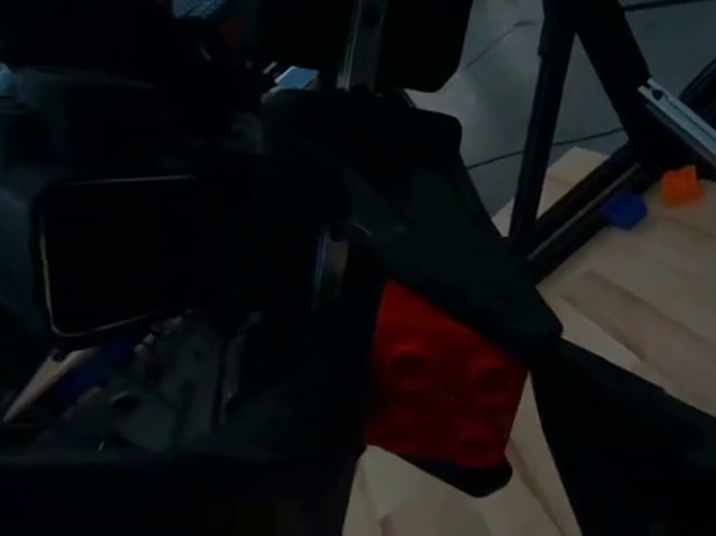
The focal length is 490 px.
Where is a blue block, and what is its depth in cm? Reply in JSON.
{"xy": [625, 208], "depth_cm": 53.4}
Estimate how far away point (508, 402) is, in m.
0.10
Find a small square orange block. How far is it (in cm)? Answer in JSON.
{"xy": [680, 181], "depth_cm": 50.6}
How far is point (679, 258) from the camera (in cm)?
45.9
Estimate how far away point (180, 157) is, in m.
0.14
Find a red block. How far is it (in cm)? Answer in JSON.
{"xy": [448, 381], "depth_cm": 9.7}
